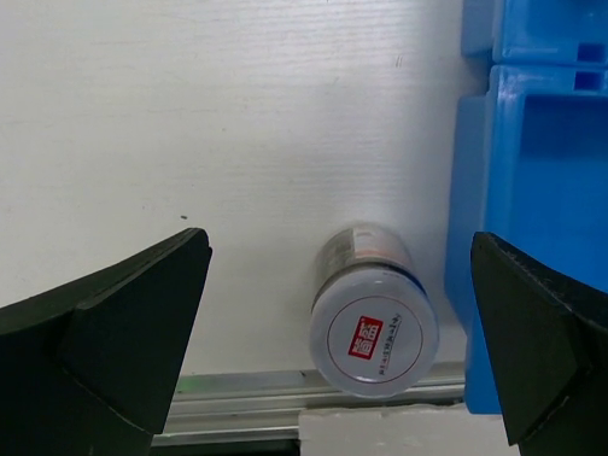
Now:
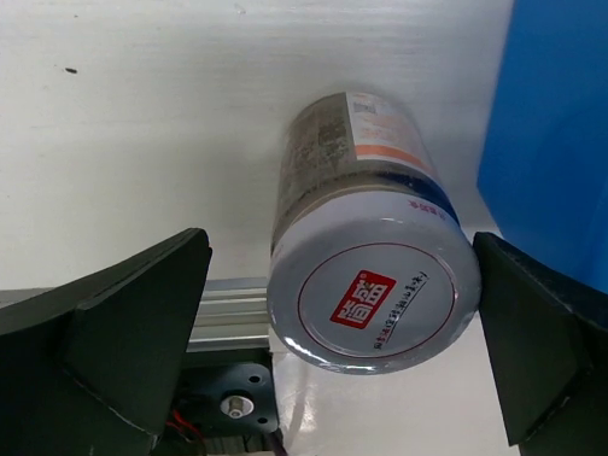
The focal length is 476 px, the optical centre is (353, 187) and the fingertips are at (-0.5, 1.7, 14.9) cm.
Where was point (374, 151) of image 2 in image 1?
[366, 255]
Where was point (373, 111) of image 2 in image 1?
[369, 234]
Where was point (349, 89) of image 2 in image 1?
[355, 226]
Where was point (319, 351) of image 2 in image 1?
[344, 379]
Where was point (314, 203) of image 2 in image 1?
[330, 282]
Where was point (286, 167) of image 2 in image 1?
[315, 272]
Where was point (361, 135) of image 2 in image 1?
[359, 249]
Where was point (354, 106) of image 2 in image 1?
[357, 233]
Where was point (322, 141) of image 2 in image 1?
[337, 254]
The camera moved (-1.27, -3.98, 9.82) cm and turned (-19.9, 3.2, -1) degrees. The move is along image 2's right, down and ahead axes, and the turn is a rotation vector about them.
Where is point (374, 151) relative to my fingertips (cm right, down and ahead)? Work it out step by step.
In image 1: (366, 255)
Lens distortion: small
With the camera's turn undone = (366, 255) rotated by (19.9, -3.2, 1) degrees = (339, 88)
Disparity in y = 88 - 151 = -63 px
Pixels from centre = 88 - 187 = -99 px
Depth = (focal length * move down - pixels from centre * move ahead) / disparity = (476 * (-3.98) - (-99) * 9.82) / (-63) = (-1894.48 - (-972.18)) / (-63) = -922.3 / (-63) = 14.6 cm
Right of the camera = (x - centre x) * depth / focal length = (374 - 353) * 14.6 / 476 = 0.6 cm
Down from the camera = (y - centre y) * depth / focal length = (151 - 187) * 14.6 / 476 = -1.1 cm
Offset = (right, down, depth) - fingertips = (0.6, -1.1, 14.6) - (-0.5, 1.7, 14.9) = (1.1, -2.8, -0.3) cm
If I closed now, would that point be between the fingertips? no
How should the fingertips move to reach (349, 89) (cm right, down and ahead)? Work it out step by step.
In image 1: (355, 226)
Lens distortion: small
With the camera's turn undone = (355, 226) rotated by (19.9, -3.2, 1) degrees = (329, 57)
Disparity in y = 57 - 89 = -32 px
Pixels from centre = 57 - 187 = -130 px
Depth = (focal length * move down - pixels from centre * move ahead) / disparity = (476 * (-3.98) - (-130) * 9.82) / (-32) = (-1894.48 - (-1276.6)) / (-32) = -617.88 / (-32) = 19.3 cm
Right of the camera = (x - centre x) * depth / focal length = (349 - 353) * 19.3 / 476 = -0.2 cm
Down from the camera = (y - centre y) * depth / focal length = (89 - 187) * 19.3 / 476 = -4.0 cm
Offset = (right, down, depth) - fingertips = (-0.2, -4.0, 19.3) - (-0.5, 1.7, 14.9) = (0.3, -5.7, 4.4) cm
If I closed now, would that point be between the fingertips? no
